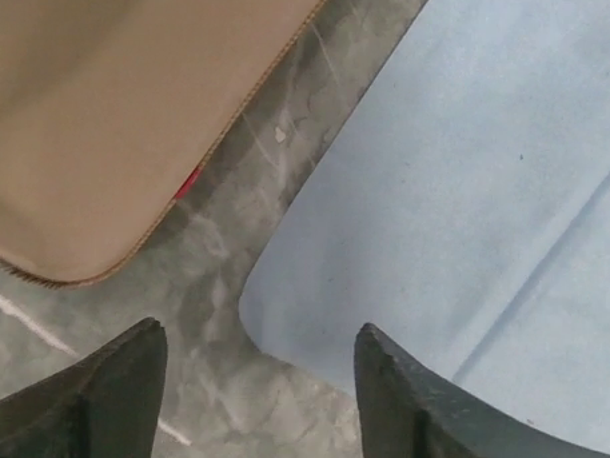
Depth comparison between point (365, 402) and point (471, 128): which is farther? point (471, 128)
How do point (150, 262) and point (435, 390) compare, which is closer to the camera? point (435, 390)
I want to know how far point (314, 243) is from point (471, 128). roughly 5.1 centimetres
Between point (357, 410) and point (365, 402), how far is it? roughly 4.1 centimetres
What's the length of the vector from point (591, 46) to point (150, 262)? roughly 12.8 centimetres
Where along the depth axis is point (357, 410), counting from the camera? roughly 16.9 centimetres
